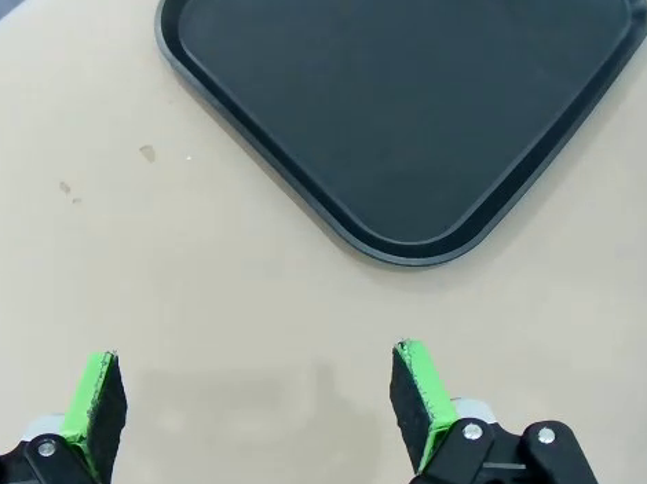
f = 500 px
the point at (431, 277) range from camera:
0.28 m
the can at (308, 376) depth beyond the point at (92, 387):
Not found
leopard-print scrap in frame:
N
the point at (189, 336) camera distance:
0.26 m
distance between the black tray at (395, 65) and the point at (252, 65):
0.09 m
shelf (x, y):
Not in the image
